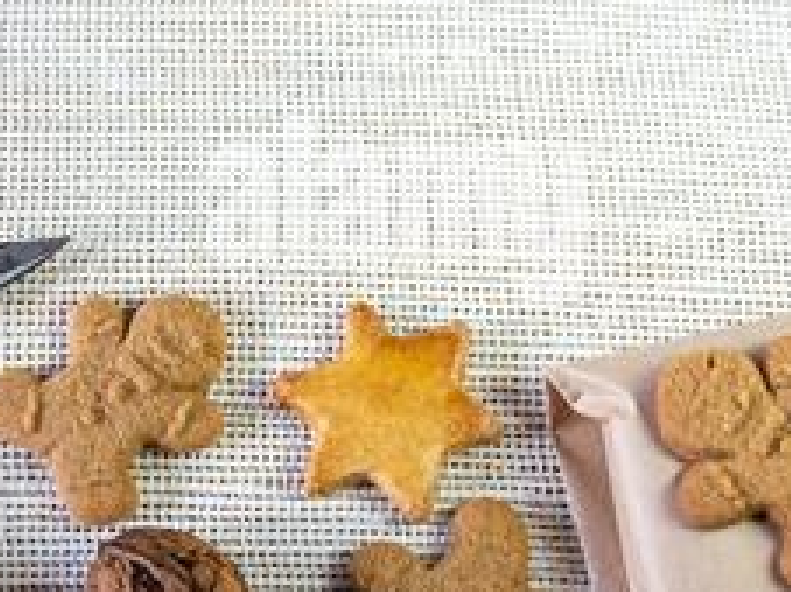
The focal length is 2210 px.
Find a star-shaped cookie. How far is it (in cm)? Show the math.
Pixel: (386, 411)
Edge pixels: (313, 432), (463, 387)
Size in the image = √((463 − 313)² + (432 − 387)²) = 157 px
Physical size ≈ 3.5 cm
Distance from the camera = focal length × physical size ÷ size in the image = 2210 × 3.5 ÷ 157 = 49.3 cm
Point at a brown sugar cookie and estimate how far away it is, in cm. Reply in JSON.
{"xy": [782, 453], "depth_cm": 47.4}
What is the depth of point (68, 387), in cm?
48.4
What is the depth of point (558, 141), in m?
0.530
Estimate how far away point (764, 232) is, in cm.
52.4
